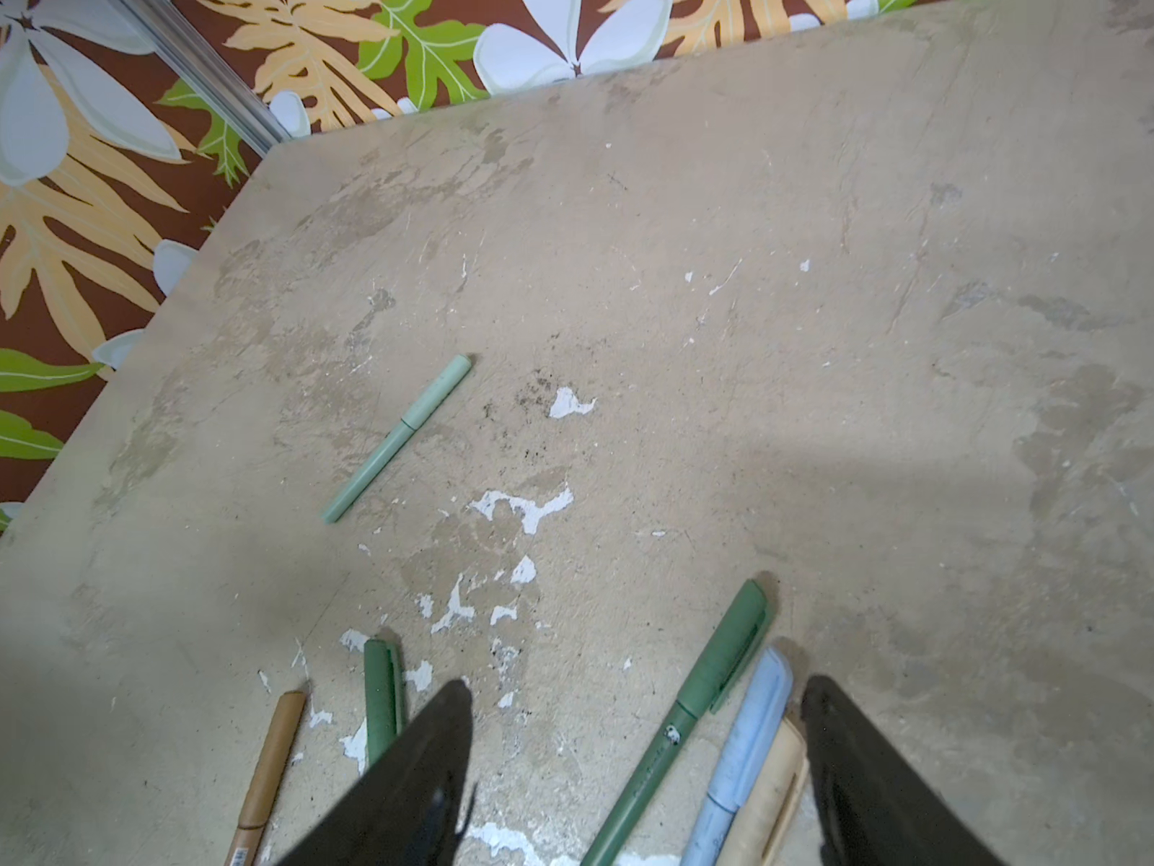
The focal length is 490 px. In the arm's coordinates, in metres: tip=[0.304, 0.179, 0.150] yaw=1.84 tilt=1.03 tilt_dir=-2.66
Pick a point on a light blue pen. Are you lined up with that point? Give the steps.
Light blue pen: at (729, 773)
Going straight down, the gripper lands at: (730, 720)
Offset right in the picture ≈ -0.002 m
Offset up in the picture ≈ -0.017 m
Picture right, in the arm's axes = (cos(yaw), sin(yaw)) = (cos(1.84), sin(1.84)) = (-0.266, 0.964)
Picture up, in the arm's axes = (-sin(yaw), cos(yaw)) = (-0.964, -0.266)
Move = offset right · picture right + offset up · picture up = -0.002 · (-0.266, 0.964) + (-0.017) · (-0.964, -0.266) = (0.017, 0.003) m
Target = tip + move = (0.304, 0.179) + (0.017, 0.003) = (0.321, 0.182) m
Length of the move = √(0.017² + 0.003²) = 0.017 m
Lined up (within 0.02 m)? 0.017 < 0.02, so yes
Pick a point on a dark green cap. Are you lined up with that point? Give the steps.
Dark green cap: at (729, 637)
Going straight down, the gripper lands at: (730, 720)
Offset right in the picture ≈ 0.003 m
Offset up in the picture ≈ 0.030 m
Picture right, in the arm's axes = (cos(yaw), sin(yaw)) = (cos(1.84), sin(1.84)) = (-0.266, 0.964)
Picture up, in the arm's axes = (-sin(yaw), cos(yaw)) = (-0.964, -0.266)
Move = offset right · picture right + offset up · picture up = 0.003 · (-0.266, 0.964) + 0.030 · (-0.964, -0.266) = (-0.030, -0.005) m
Target = tip + move = (0.304, 0.179) + (-0.030, -0.005) = (0.274, 0.174) m
Length of the move = √((-0.030)² + (-0.005)²) = 0.030 m
Lined up (within 0.02 m)? 0.030 ≥ 0.02, so no
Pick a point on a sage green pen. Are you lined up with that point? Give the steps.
Sage green pen: at (395, 439)
Going straight down, the gripper lands at: (730, 720)
Offset right in the picture ≈ -0.208 m
Offset up in the picture ≈ 0.158 m
Picture right, in the arm's axes = (cos(yaw), sin(yaw)) = (cos(1.84), sin(1.84)) = (-0.266, 0.964)
Picture up, in the arm's axes = (-sin(yaw), cos(yaw)) = (-0.964, -0.266)
Move = offset right · picture right + offset up · picture up = -0.208 · (-0.266, 0.964) + 0.158 · (-0.964, -0.266) = (-0.097, -0.243) m
Target = tip + move = (0.304, 0.179) + (-0.097, -0.243) = (0.207, -0.064) m
Length of the move = √((-0.097)² + (-0.243)²) = 0.262 m
Lined up (within 0.02 m)? 0.262 ≥ 0.02, so no
